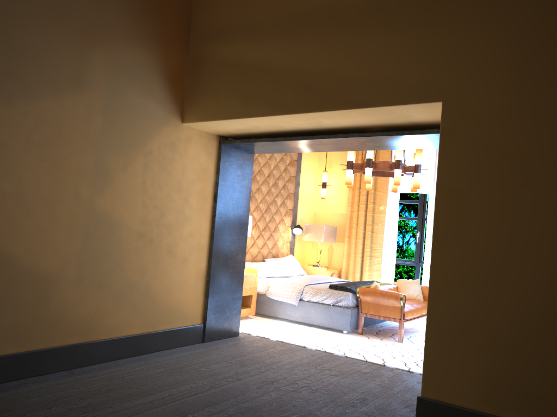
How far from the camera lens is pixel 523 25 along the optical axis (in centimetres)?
305

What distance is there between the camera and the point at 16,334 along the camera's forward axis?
11.3 ft

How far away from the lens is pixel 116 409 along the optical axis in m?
3.08

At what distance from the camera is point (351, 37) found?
3731 mm

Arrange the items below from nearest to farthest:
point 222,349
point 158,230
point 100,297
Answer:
point 100,297
point 158,230
point 222,349

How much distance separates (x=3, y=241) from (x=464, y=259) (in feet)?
10.3

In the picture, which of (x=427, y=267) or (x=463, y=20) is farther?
(x=427, y=267)

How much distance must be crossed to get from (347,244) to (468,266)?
5564 millimetres

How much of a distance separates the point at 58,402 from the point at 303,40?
323cm

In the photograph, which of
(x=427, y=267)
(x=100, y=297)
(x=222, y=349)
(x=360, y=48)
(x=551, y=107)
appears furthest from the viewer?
(x=427, y=267)

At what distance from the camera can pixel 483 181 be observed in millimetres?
3115

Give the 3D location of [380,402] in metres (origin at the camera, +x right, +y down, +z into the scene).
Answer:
(0.77, 1.39, 3.65)

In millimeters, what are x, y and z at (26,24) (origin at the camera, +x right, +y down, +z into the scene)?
(-1777, -1376, 3407)

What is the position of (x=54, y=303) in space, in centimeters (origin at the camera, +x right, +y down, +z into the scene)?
(-171, 65, 368)

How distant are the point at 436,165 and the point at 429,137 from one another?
4217 millimetres

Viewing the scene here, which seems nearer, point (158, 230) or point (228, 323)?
point (158, 230)

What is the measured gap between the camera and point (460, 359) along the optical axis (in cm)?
311

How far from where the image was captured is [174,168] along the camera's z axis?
15.2 ft

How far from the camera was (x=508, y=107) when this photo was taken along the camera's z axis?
306 centimetres

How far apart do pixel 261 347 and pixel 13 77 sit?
3.35 metres

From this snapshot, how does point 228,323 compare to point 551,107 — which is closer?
point 551,107

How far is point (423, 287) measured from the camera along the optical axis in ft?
23.6

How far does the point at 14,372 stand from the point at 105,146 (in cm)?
184
